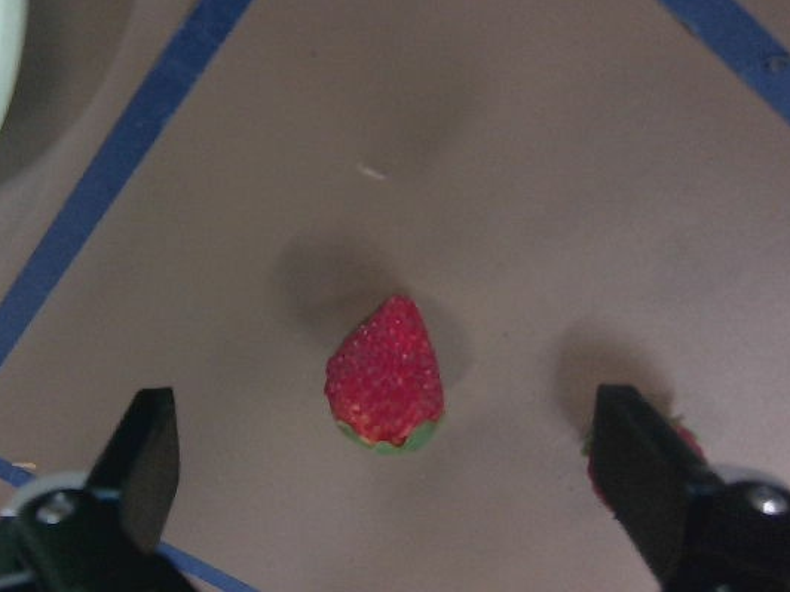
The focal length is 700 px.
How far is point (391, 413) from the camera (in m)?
0.168
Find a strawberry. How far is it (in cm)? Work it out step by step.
Pixel: (385, 387)
Endpoints: (363, 323), (405, 450)
Size in the image = sqrt((405 - 363)^2 + (450 - 323)^2) = 134 px
Real size: about 3.3 cm
Distance = focal length * real size / size in the image = 700 * 3.3 / 134 = 17.2 cm
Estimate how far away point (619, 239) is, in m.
0.170
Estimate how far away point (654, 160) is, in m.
0.159
